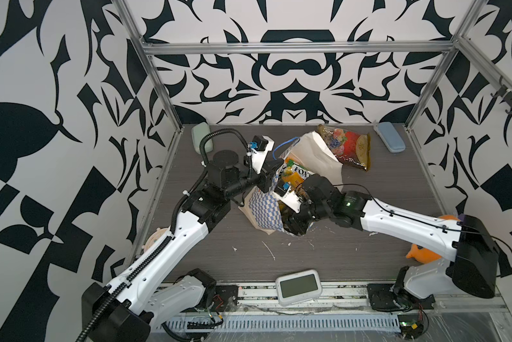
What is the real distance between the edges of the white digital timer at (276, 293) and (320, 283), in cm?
13.6
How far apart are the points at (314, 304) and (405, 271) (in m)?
0.28
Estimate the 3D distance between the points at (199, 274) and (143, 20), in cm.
88.4
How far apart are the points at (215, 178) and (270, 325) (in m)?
0.50
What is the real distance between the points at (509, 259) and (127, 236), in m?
1.25
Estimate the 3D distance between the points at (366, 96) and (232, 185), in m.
0.85
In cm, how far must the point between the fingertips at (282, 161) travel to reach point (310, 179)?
12.4
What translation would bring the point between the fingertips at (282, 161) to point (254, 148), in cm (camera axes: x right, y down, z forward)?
-6.6, -3.6, -11.4
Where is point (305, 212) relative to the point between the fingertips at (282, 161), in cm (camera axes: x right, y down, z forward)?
6.2, 13.4, -5.1
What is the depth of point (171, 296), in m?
0.54
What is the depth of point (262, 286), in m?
0.78
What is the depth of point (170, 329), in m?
0.70
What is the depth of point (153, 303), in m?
0.49
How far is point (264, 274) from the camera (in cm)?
80.5
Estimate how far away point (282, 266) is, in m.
0.82
